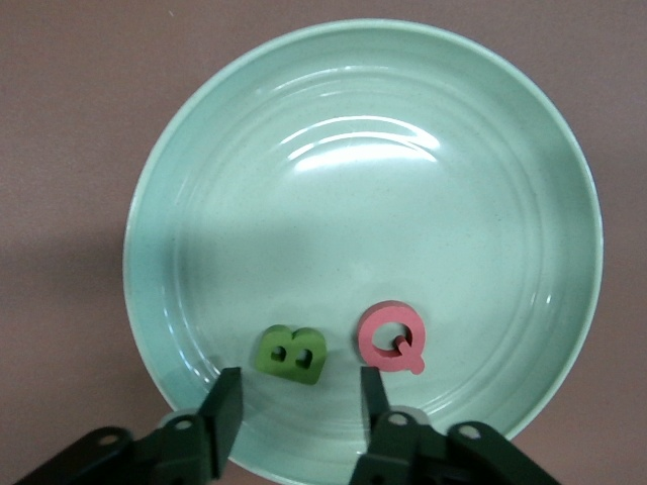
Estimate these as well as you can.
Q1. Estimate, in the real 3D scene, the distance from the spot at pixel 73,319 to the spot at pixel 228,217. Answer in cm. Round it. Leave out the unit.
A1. 9

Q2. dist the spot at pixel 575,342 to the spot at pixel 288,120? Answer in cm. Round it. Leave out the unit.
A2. 16

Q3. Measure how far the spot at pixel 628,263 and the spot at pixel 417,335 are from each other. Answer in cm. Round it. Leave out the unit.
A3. 12

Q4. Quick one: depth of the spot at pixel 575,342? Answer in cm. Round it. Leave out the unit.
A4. 17

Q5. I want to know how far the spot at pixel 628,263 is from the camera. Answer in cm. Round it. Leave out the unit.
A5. 20

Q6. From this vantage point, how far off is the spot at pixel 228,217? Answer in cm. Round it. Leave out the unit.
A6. 17

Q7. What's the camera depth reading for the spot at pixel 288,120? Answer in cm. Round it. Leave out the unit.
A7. 17

